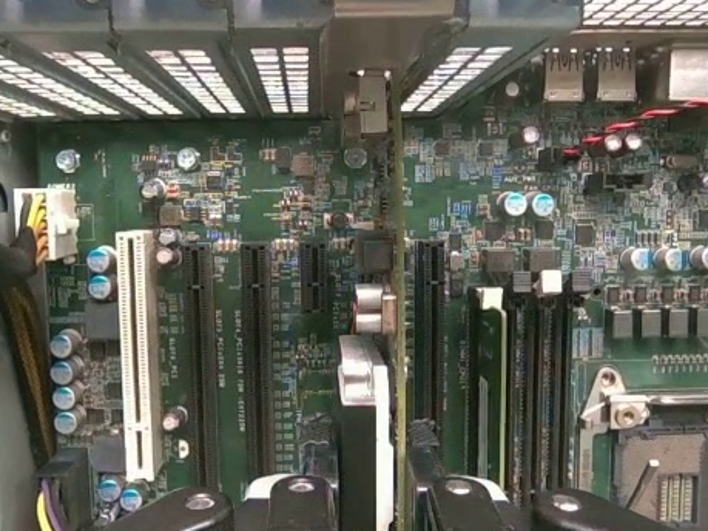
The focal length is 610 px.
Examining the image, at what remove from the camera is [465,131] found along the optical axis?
8.51 inches

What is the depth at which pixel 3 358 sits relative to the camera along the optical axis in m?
0.195

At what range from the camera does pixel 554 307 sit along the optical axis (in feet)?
0.718

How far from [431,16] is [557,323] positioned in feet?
0.481

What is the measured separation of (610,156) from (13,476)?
234 millimetres

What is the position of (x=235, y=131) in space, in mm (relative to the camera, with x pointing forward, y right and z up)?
(211, -42, 47)

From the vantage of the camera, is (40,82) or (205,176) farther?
(205,176)

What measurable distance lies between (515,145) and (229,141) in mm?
102

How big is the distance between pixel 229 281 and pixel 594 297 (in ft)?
0.436

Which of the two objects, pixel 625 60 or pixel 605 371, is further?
pixel 605 371

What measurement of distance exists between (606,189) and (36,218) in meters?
0.190

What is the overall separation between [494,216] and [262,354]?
97 millimetres

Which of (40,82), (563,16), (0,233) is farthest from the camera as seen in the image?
(0,233)

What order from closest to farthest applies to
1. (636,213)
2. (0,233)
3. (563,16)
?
(563,16) < (0,233) < (636,213)

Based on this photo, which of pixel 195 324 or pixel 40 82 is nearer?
pixel 40 82

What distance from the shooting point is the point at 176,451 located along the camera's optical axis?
0.219 metres

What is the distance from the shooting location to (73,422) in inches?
8.23

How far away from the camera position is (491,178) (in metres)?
0.218

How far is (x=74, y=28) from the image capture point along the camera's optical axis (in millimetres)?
102

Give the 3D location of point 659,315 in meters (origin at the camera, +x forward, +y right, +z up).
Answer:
(0.222, 0.110, -0.018)

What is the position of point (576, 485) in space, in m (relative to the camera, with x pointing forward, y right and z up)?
(0.230, 0.083, -0.082)

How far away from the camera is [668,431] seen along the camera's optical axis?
230mm

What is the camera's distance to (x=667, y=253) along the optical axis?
218 mm
